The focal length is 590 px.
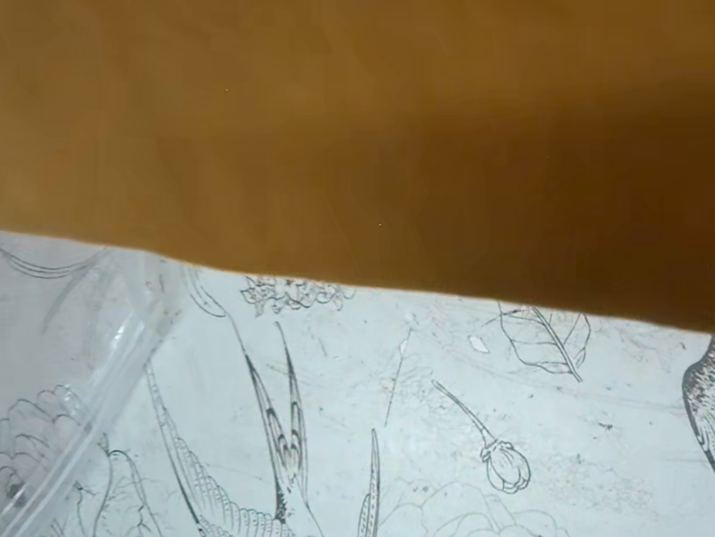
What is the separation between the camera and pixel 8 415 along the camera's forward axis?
0.386 metres

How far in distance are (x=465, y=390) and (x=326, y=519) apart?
0.305ft

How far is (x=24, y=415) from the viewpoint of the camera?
380mm

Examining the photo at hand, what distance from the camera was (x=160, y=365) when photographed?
32.6 cm

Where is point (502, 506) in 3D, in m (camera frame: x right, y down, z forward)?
(0.060, 0.093, 0.241)

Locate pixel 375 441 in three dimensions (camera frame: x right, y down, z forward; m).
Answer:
(0.010, 0.071, 0.269)

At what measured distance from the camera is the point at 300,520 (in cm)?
29.5

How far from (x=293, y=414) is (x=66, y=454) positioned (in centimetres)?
14.4

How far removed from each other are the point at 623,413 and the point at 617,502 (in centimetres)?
3.5

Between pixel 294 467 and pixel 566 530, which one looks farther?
pixel 294 467

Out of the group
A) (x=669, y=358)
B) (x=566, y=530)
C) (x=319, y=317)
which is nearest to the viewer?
(x=669, y=358)

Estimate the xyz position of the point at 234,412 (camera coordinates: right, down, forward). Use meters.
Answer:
(-0.053, 0.063, 0.307)

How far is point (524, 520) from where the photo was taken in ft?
0.775

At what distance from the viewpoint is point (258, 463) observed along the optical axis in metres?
0.304

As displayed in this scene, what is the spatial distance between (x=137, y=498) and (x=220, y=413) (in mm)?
72

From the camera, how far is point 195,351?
314mm

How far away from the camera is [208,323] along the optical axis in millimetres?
308

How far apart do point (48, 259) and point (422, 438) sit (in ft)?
0.699

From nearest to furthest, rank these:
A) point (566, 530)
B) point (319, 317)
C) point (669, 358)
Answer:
point (669, 358) → point (566, 530) → point (319, 317)

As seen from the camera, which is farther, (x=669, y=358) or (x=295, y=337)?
(x=295, y=337)

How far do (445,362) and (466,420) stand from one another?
0.024 meters

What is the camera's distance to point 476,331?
0.778ft

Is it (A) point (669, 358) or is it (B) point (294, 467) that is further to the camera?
(B) point (294, 467)
